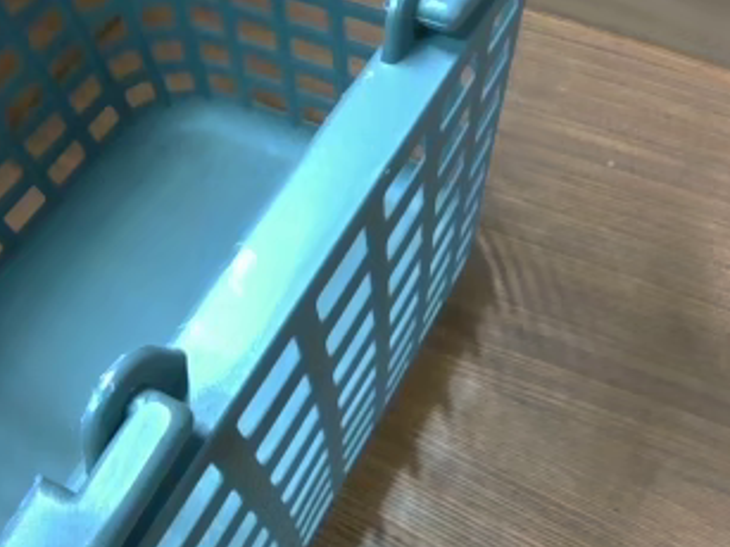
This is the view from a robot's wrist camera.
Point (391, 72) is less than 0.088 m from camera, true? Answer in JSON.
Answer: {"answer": false}
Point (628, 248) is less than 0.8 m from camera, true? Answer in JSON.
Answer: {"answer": true}
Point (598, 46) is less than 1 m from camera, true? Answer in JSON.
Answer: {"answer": true}
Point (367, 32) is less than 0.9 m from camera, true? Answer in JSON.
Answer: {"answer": true}
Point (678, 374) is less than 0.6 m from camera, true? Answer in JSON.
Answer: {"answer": true}
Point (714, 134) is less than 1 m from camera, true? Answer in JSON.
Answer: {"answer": true}
